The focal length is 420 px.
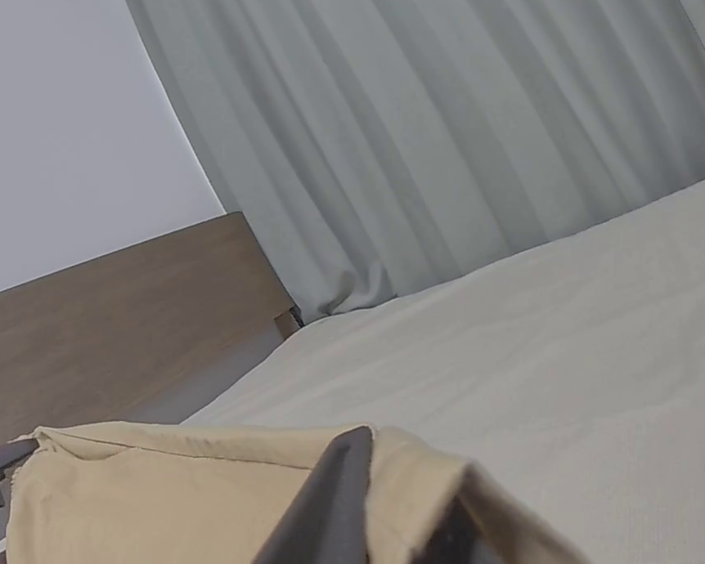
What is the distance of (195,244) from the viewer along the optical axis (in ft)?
4.279

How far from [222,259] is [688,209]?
4.130ft

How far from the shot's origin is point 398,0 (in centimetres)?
91.0

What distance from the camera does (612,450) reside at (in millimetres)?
288

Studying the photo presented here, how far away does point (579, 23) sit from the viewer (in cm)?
73.5

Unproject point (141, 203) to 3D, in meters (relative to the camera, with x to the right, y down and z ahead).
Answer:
(-0.697, -0.241, 1.294)

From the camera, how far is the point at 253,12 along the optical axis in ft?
3.661

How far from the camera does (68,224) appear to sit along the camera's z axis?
110.8cm

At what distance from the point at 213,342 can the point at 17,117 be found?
93.2 centimetres

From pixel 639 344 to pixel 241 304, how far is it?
116.1 cm

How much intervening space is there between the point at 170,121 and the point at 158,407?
3.315 ft

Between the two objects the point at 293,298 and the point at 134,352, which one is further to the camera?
the point at 293,298

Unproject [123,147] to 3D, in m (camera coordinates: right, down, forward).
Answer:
(-0.785, -0.432, 1.287)

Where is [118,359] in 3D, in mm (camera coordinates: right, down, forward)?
(-603, 214, 1032)

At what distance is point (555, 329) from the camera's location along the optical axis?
537mm

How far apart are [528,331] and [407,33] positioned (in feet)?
2.618

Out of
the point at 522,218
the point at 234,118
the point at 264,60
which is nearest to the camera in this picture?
the point at 522,218

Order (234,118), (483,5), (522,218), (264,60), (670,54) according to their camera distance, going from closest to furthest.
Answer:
(670,54)
(483,5)
(522,218)
(264,60)
(234,118)

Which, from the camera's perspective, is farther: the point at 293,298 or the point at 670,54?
the point at 293,298

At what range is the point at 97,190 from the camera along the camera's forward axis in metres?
1.196

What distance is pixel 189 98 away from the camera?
1.337 meters

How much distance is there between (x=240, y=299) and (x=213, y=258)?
155mm
